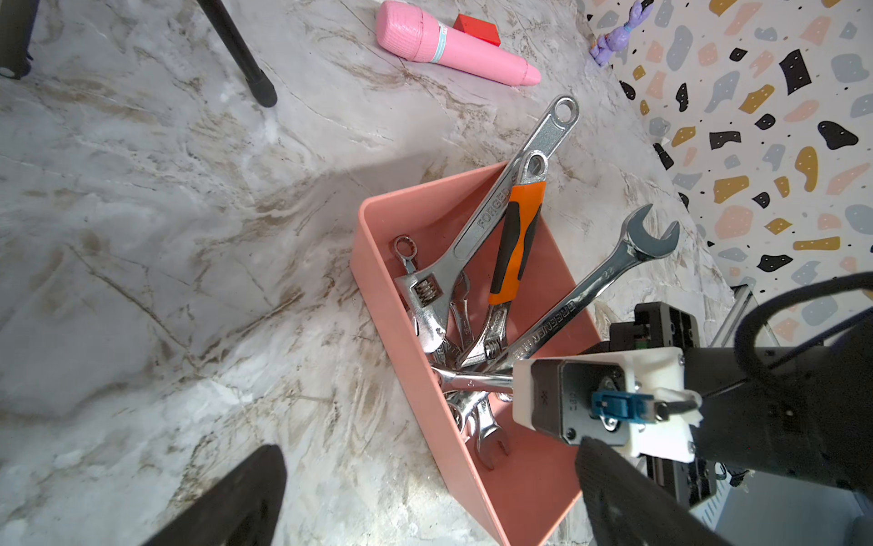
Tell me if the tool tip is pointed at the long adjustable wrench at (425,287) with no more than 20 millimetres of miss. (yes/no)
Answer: no
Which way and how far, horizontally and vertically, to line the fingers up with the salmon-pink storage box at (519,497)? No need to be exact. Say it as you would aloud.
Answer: right sixty-seven millimetres, then down one hundred fifty-five millimetres
